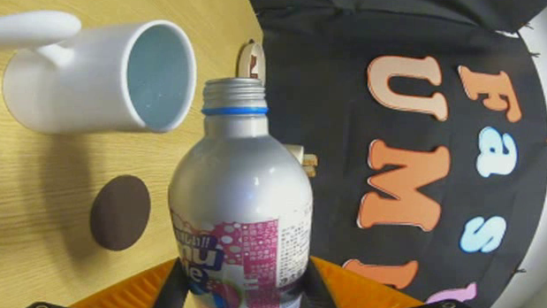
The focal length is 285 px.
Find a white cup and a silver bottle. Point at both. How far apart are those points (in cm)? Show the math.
White cup: pixel (101, 75), depth: about 12.3 cm
Silver bottle: pixel (240, 203), depth: about 10.7 cm
Gap across the image: about 9.4 cm
Depth gap = 12.3 - 10.7 = 1.6 cm
Distance = sqrt(gap across the image^2 + depth gap^2) = sqrt(9.4^2 + 1.6^2) = 9.5 cm
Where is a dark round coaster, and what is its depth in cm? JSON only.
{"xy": [120, 212], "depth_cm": 26.8}
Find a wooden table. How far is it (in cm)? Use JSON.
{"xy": [17, 203], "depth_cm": 14.3}
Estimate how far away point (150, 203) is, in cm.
33.0
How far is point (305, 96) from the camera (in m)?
0.873
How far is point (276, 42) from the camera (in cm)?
90.9
